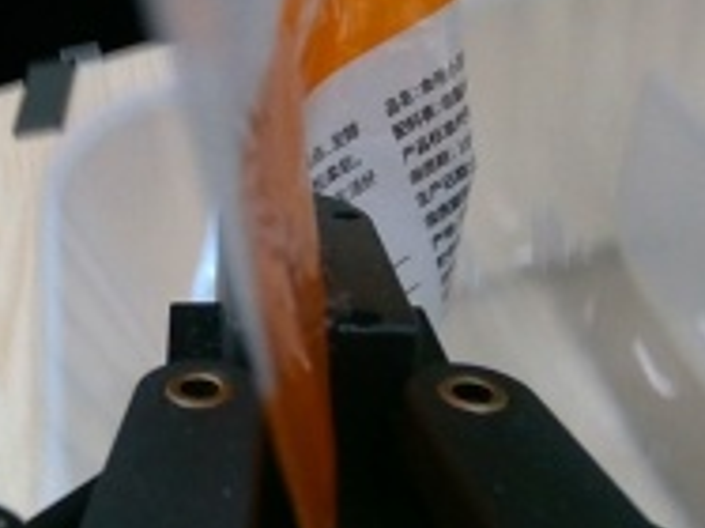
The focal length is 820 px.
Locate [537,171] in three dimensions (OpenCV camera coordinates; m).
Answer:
(0.046, -0.024, 0.221)

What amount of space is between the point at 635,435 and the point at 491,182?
71 millimetres

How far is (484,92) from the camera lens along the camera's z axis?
0.645 ft

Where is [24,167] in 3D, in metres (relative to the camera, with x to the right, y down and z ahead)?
(-0.128, -0.037, 0.304)

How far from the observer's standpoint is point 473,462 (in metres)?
0.065

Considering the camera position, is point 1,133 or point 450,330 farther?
point 1,133

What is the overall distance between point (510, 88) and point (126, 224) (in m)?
0.095

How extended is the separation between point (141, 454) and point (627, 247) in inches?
8.03

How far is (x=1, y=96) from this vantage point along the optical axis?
333mm

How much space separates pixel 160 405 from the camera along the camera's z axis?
2.71 inches

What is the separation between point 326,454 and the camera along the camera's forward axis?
0.079 metres

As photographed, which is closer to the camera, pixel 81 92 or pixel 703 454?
pixel 703 454

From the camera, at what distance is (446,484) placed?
0.065m

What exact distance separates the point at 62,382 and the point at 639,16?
0.490ft

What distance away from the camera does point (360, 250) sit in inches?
3.58

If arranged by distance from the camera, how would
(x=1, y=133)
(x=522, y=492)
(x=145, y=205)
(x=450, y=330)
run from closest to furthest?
(x=522, y=492), (x=145, y=205), (x=450, y=330), (x=1, y=133)

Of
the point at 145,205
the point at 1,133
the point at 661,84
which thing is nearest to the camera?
the point at 145,205

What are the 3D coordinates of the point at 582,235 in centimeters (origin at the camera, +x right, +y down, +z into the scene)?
(6.3, -0.9, 24.5)

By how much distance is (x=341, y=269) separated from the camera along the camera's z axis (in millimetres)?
87

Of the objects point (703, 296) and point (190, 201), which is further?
point (703, 296)

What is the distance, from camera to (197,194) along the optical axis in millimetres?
194

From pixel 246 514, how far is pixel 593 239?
0.205m
